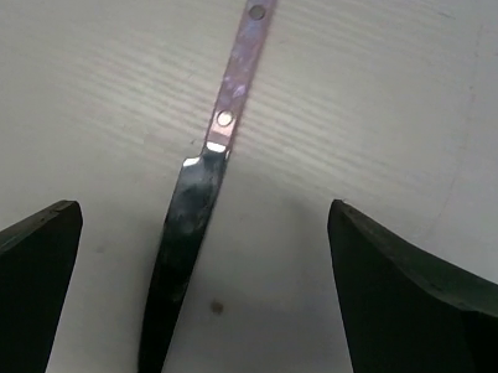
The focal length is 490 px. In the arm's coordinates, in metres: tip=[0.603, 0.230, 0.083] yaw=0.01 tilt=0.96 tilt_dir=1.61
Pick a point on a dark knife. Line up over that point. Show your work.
Dark knife: pixel (202, 172)
Where the gripper would land: (214, 210)
Error right in the image ~ -0.005 m
Error up in the image ~ 0.016 m
Image right, in the arm's axes = (cos(yaw), sin(yaw)) = (cos(0.01), sin(0.01)) = (1.000, 0.010)
Image up, in the arm's axes = (-sin(yaw), cos(yaw)) = (-0.010, 1.000)
Move = error right * image right + error up * image up = -0.005 * (1.000, 0.010) + 0.016 * (-0.010, 1.000) = (-0.005, 0.016) m
Target = tip + move = (0.603, 0.230) + (-0.005, 0.016) = (0.598, 0.246) m
Length of the move = sqrt((-0.005)**2 + 0.016**2) = 0.017 m
Lined up to begin with (within 0.02 m)? 0.017 < 0.02, so yes
